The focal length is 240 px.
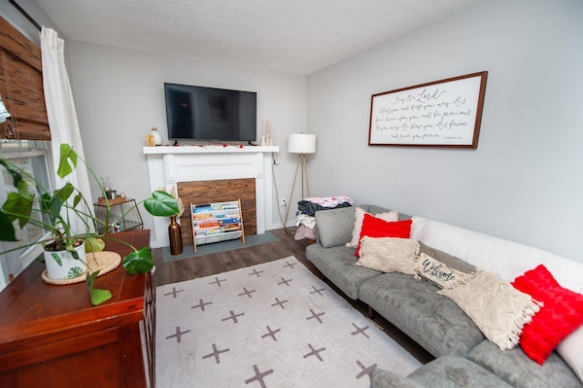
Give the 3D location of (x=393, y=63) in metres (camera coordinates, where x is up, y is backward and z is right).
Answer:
(1.36, -2.46, 1.06)

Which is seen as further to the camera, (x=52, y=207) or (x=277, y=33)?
(x=277, y=33)

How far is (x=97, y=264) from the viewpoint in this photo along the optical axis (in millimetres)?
1215

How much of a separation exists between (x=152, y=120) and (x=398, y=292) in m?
3.27

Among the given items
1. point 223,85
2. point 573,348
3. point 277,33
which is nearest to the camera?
point 573,348

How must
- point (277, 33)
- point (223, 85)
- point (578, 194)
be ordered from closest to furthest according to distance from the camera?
point (578, 194)
point (277, 33)
point (223, 85)

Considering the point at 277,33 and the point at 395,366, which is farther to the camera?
the point at 277,33

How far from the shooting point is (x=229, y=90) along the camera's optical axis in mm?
3163

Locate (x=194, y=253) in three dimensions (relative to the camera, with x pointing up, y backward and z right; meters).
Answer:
(-0.76, -3.10, -1.25)

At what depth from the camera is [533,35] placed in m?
1.55

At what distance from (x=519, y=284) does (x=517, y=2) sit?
1861mm

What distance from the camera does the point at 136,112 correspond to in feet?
9.56

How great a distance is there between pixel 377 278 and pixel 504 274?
81 centimetres

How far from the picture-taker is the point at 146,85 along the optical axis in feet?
9.55

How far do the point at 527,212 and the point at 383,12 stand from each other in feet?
6.18

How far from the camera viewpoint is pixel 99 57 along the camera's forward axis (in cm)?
267

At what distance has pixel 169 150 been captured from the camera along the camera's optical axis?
9.63 ft

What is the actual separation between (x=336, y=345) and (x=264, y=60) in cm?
326

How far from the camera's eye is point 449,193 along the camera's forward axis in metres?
2.11

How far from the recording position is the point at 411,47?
7.44ft

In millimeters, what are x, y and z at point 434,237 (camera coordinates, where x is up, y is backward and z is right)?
(-367, -2010, 1209)

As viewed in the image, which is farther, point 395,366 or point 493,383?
point 395,366

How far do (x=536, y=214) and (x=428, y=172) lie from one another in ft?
2.61
